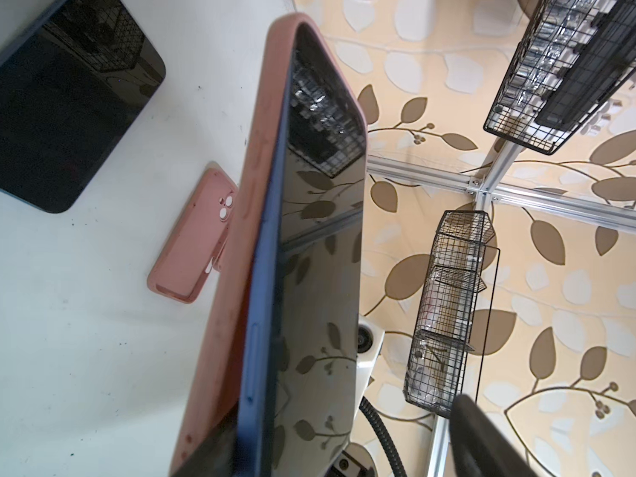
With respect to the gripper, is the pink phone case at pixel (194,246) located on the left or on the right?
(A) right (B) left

(B) left

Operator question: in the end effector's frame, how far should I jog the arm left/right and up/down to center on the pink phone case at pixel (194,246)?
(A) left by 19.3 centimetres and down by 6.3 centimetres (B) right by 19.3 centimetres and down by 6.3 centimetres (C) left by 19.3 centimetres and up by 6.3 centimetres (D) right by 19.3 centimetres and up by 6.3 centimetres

(A) left by 19.3 centimetres and down by 6.3 centimetres

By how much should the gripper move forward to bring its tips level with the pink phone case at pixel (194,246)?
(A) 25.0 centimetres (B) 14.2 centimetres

(A) 25.0 centimetres

